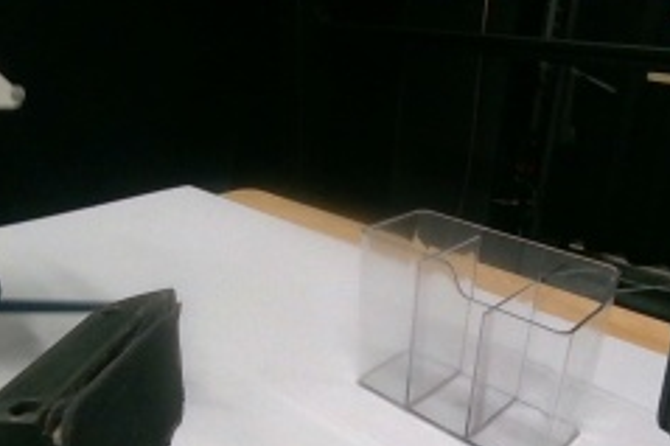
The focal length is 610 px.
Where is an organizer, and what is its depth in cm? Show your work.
Pixel: (449, 329)
Edge pixels: (443, 427), (501, 234)
Size in pixels = √((501 - 443)² + (427 - 234)²) = 202 px
Real size ≈ 11.4 cm
Depth = focal length · real size / size in pixels = 610 · 11.4 / 202 = 34.4 cm
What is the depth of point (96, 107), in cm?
126.5
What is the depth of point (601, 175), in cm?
212.1
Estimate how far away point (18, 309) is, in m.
0.36
